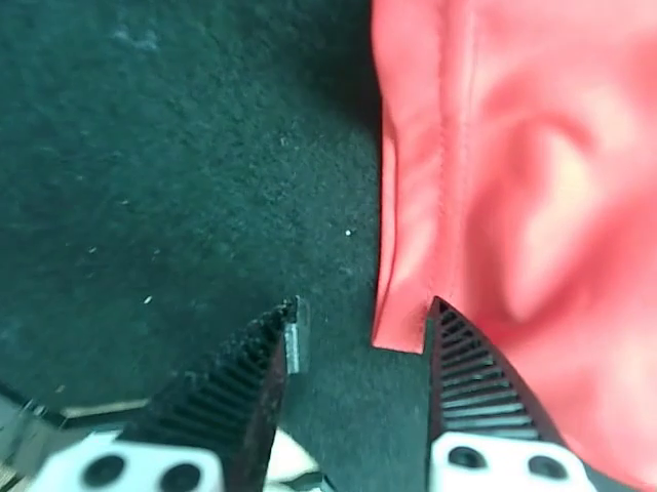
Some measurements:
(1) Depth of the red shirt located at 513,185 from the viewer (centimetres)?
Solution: ~12.0 centimetres
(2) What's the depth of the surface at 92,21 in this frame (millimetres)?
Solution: ~110 millimetres
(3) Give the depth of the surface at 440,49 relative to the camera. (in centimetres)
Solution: ~11.1 centimetres
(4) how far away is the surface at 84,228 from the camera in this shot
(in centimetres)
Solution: ~13.4 centimetres
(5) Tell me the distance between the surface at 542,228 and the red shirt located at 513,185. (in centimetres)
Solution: ~1.4 centimetres
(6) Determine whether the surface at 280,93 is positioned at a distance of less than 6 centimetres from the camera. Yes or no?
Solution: no
